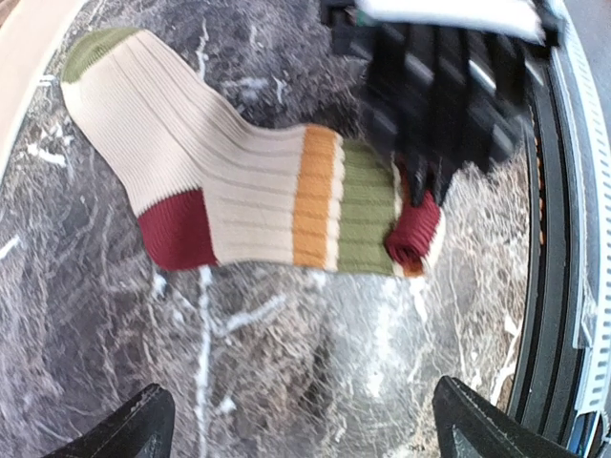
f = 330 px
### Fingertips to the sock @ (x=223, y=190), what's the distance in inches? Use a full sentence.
The separation between the fingertips and the sock @ (x=223, y=190) measures 4 in.

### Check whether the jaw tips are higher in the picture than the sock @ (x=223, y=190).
No.

